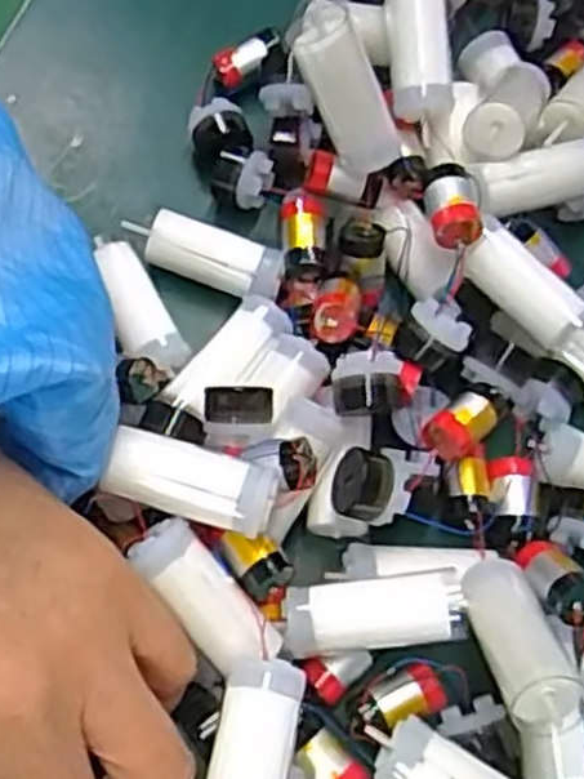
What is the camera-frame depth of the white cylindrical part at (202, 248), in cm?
34.4
